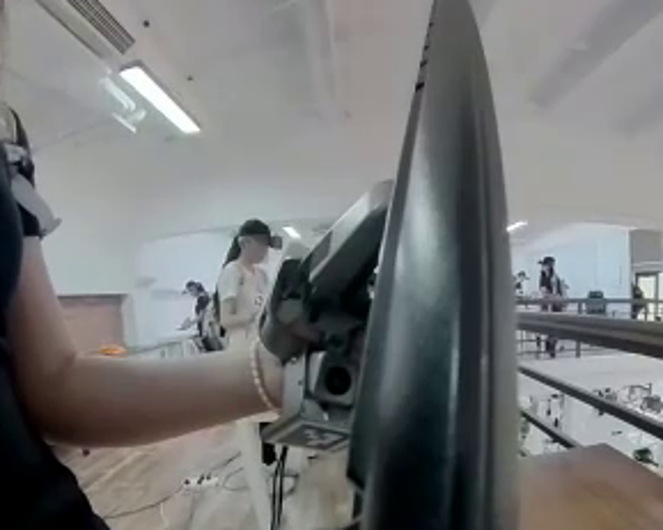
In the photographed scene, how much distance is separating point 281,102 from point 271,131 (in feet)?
1.39

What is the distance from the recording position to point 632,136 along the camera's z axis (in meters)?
3.60

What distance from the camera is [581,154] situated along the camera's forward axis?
3.85 metres

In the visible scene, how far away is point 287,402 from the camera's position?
21.4 cm

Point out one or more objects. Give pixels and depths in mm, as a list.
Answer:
- table (625, 492): 375 mm

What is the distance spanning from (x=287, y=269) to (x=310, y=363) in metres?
0.07

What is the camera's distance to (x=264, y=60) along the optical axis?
3245 mm

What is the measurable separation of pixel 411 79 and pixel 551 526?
13.386ft

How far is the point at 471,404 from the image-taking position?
0.220 ft

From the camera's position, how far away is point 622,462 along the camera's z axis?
0.47 metres

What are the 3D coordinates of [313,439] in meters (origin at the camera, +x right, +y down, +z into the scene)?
(-0.015, 0.111, 0.207)

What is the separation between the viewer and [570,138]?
3809 millimetres

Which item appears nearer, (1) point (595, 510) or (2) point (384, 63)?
(1) point (595, 510)

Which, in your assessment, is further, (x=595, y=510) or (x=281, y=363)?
(x=595, y=510)

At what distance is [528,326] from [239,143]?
3.92 m

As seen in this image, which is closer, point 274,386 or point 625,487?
point 274,386

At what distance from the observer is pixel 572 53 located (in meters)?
2.86

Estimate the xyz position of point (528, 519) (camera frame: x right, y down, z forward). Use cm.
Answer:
(29.5, 38.0, 37.6)
